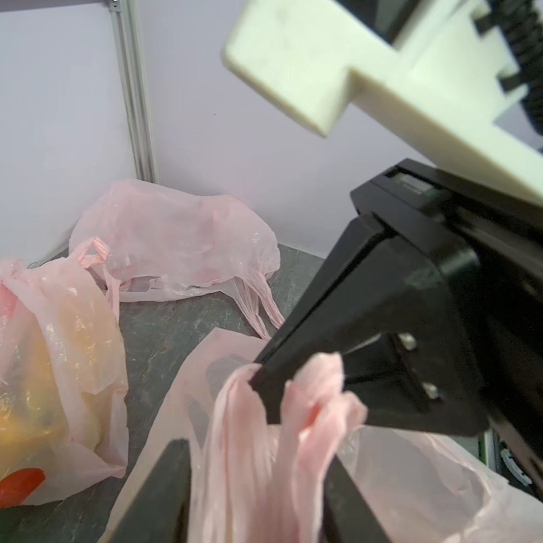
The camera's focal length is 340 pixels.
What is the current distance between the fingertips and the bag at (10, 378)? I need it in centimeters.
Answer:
31.0 cm
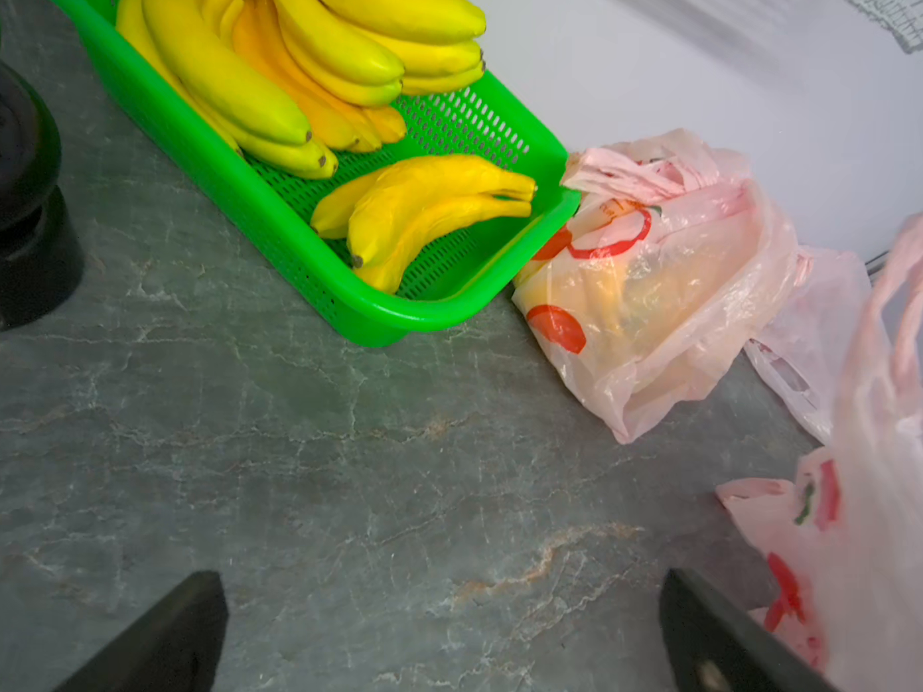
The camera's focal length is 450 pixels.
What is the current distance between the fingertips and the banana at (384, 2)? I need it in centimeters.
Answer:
36.4 cm
